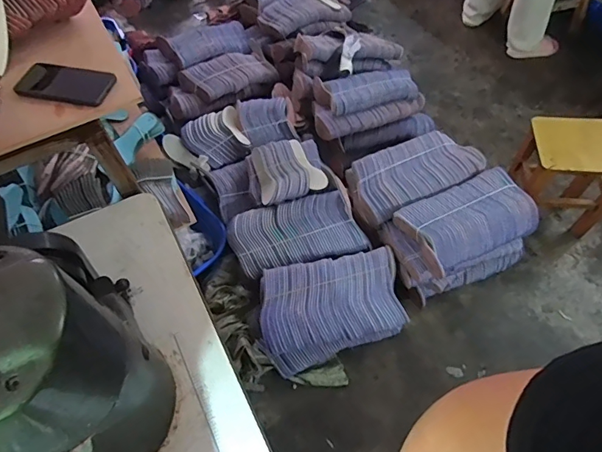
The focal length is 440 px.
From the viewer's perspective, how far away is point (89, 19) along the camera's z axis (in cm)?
90.2

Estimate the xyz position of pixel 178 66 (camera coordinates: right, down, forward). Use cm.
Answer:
(-54.3, -70.7, 194.4)

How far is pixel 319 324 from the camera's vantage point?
1.24m

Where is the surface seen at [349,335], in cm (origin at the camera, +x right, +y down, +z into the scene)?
(13.8, 31.2, 124.4)

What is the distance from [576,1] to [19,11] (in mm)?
2363

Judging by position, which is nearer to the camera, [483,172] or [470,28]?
[483,172]

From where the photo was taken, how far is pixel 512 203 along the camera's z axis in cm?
132.0

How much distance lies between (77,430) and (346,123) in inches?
53.64

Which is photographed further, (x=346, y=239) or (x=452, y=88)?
(x=452, y=88)

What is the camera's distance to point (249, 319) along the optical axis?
1363 mm

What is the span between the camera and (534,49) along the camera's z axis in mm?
2131

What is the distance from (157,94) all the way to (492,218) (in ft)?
5.11

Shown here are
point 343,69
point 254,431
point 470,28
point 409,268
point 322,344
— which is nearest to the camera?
point 254,431

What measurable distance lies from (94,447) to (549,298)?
4.896ft

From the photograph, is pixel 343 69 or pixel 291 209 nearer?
pixel 291 209

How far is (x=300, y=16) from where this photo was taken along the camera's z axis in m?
1.92

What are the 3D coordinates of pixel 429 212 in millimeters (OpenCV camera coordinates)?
(390, -40, 1327)

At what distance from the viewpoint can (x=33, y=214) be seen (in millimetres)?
1090

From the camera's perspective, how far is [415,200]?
1.38 m

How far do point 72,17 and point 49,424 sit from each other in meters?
0.80

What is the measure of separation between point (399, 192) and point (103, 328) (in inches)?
41.63

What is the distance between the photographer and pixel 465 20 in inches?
94.60

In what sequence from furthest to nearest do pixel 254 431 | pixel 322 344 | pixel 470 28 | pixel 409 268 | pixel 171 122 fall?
pixel 470 28 → pixel 171 122 → pixel 409 268 → pixel 322 344 → pixel 254 431
